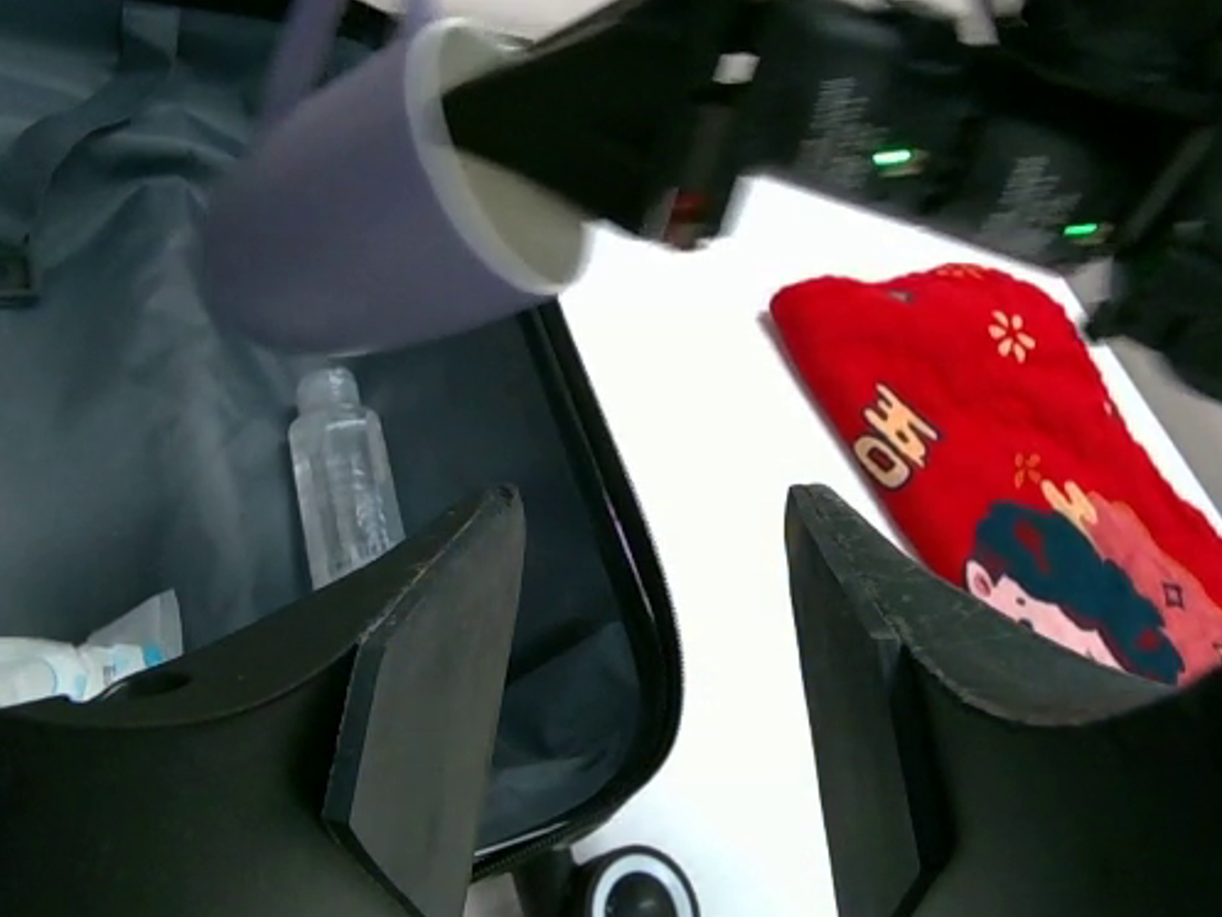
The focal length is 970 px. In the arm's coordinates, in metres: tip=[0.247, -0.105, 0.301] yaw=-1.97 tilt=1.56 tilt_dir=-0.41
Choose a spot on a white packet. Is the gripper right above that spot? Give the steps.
White packet: at (6, 665)
Going straight down, the gripper lands at: (315, 879)
Offset right in the picture ~ -0.119 m
Offset up in the picture ~ 0.052 m
Picture right, in the arm's axes = (cos(yaw), sin(yaw)) = (cos(-1.97), sin(-1.97)) = (-0.389, -0.921)
Picture up, in the arm's axes = (-sin(yaw), cos(yaw)) = (0.921, -0.389)
Move = offset right * picture right + offset up * picture up = -0.119 * (-0.389, -0.921) + 0.052 * (0.921, -0.389) = (0.094, 0.089) m
Target = tip + move = (0.247, -0.105) + (0.094, 0.089) = (0.341, -0.016) m
Length of the move = sqrt(0.094**2 + 0.089**2) = 0.129 m
Lined up (within 0.02 m)? 0.129 >= 0.02, so no
